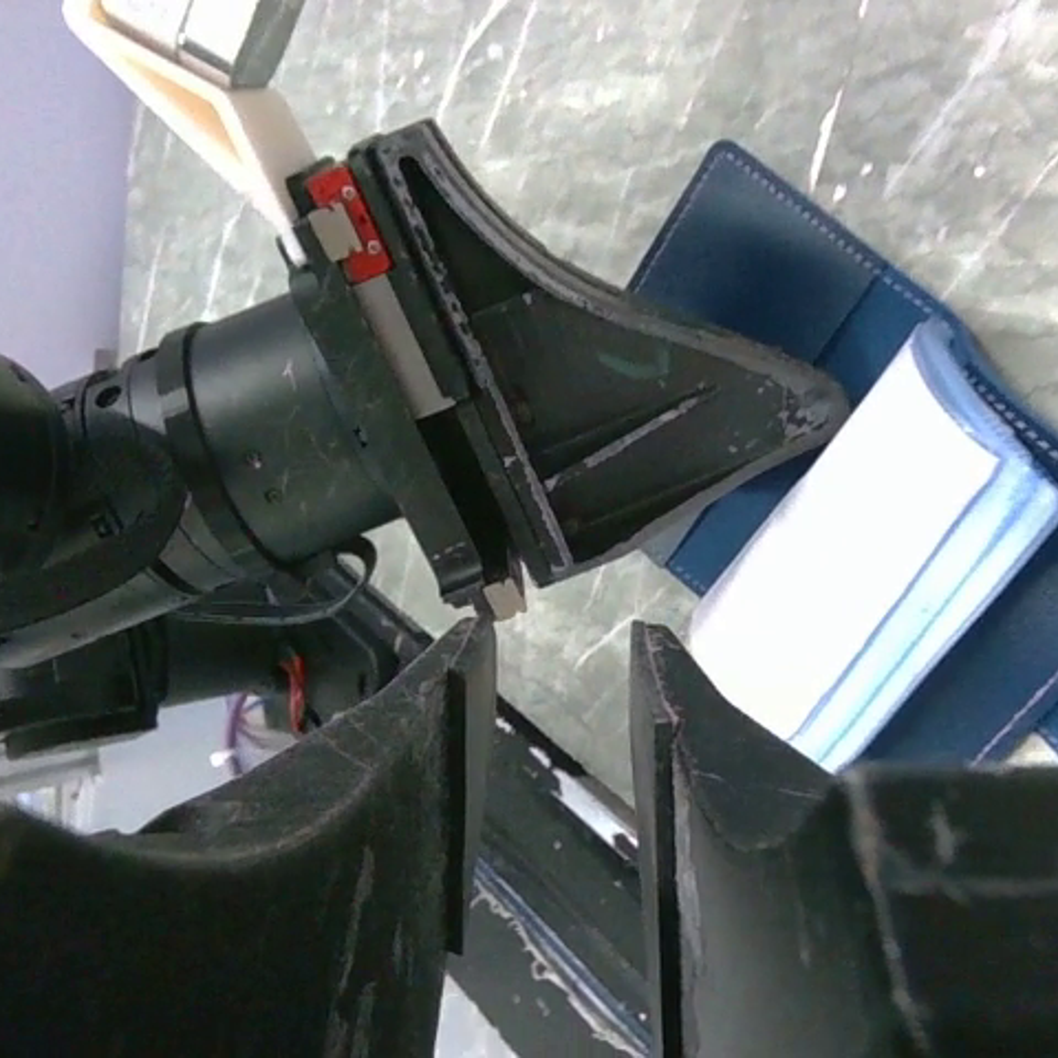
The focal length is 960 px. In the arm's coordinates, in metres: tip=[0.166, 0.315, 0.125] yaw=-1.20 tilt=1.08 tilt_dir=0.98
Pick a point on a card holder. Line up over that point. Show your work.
Card holder: at (754, 265)
Spot straight below the gripper: (859, 594)
Error right in the image ≈ -0.047 m
Error up in the image ≈ 0.081 m
Image right, in the arm's axes = (cos(yaw), sin(yaw)) = (cos(-1.20), sin(-1.20)) = (0.362, -0.932)
Image up, in the arm's axes = (-sin(yaw), cos(yaw)) = (0.932, 0.362)
Move = error right * image right + error up * image up = -0.047 * (0.362, -0.932) + 0.081 * (0.932, 0.362) = (0.058, 0.073) m
Target = tip + move = (0.166, 0.315) + (0.058, 0.073) = (0.224, 0.388) m
Length of the move = sqrt(0.058^2 + 0.073^2) = 0.093 m
Already lined up (within 0.02 m)? 0.093 >= 0.02, so no
